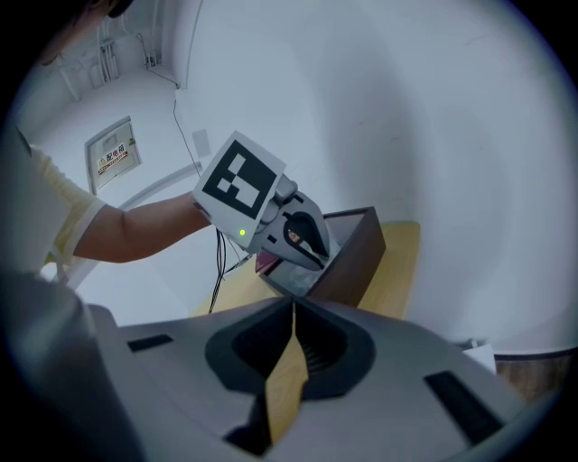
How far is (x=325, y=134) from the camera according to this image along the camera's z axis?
0.28 meters

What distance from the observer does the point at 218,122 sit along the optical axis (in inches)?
22.58

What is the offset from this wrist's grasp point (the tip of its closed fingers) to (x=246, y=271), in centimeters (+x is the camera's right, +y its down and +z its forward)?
(-17.4, 11.2, 41.3)

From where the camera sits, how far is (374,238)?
0.20 m

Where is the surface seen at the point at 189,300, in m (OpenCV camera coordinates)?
(-0.755, 0.519, 0.806)

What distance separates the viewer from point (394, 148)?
0.647 ft

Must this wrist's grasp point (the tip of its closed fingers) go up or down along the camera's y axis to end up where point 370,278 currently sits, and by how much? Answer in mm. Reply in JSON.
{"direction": "down", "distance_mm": 26}

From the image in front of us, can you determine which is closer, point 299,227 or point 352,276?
point 352,276

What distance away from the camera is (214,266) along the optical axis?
0.91 meters

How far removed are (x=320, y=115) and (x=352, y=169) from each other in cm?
14.7

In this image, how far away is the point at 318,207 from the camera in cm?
20.6

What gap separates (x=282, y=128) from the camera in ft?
1.15

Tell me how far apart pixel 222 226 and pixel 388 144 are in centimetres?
30.5

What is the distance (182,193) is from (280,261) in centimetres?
97.2

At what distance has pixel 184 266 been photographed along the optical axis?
0.79 metres

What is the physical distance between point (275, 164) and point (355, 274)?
0.560 feet

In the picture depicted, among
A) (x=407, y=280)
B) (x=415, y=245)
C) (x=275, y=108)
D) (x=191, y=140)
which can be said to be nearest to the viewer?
(x=407, y=280)

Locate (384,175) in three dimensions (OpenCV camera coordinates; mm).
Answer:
(193, -114, 240)

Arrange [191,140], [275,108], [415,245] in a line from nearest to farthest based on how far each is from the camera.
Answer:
[415,245], [275,108], [191,140]

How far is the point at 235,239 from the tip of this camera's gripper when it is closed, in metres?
0.06

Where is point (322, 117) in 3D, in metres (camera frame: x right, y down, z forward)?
(0.073, -0.260, 0.257)

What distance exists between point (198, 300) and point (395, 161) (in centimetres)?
128.1

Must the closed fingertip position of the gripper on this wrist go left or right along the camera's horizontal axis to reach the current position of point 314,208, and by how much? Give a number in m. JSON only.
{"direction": "right", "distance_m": 0.043}

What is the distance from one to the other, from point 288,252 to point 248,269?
1.319 ft

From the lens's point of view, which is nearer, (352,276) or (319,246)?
(352,276)

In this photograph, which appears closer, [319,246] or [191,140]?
[319,246]

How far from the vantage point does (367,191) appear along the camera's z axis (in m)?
0.29
